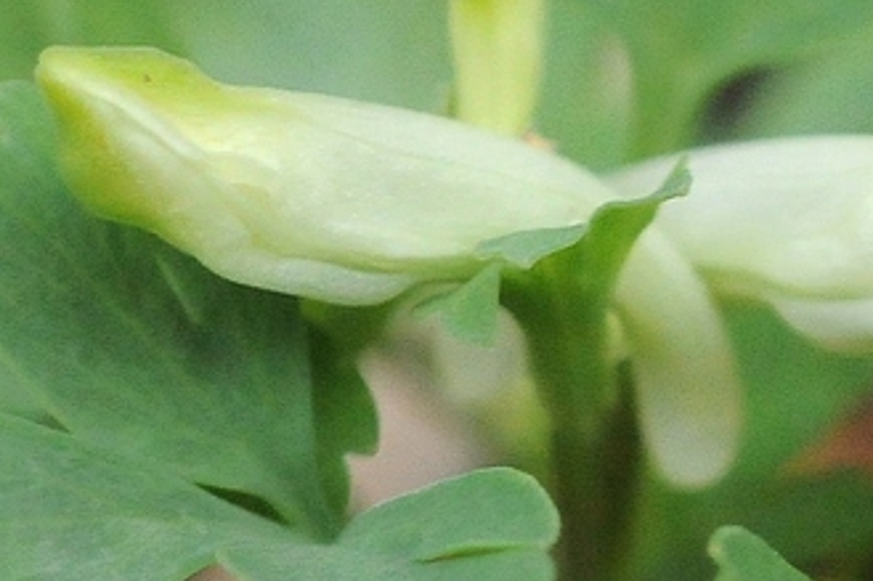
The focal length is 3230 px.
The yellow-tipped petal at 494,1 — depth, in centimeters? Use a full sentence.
The yellow-tipped petal at 494,1 sits 11.6 centimeters from the camera.
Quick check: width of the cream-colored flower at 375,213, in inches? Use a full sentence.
To fit around the cream-colored flower at 375,213, the fingers should spread 0.3 inches.
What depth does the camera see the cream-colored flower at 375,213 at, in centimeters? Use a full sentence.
The range from the camera to the cream-colored flower at 375,213 is 10.9 centimeters.
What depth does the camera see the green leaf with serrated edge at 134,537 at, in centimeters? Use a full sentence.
The green leaf with serrated edge at 134,537 has a depth from the camera of 10.5 centimeters.
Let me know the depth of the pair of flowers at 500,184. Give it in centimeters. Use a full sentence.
The depth of the pair of flowers at 500,184 is 11.2 centimeters.
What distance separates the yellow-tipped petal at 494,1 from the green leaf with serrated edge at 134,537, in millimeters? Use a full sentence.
The 3D distance between the yellow-tipped petal at 494,1 and the green leaf with serrated edge at 134,537 comes to 24 millimeters.
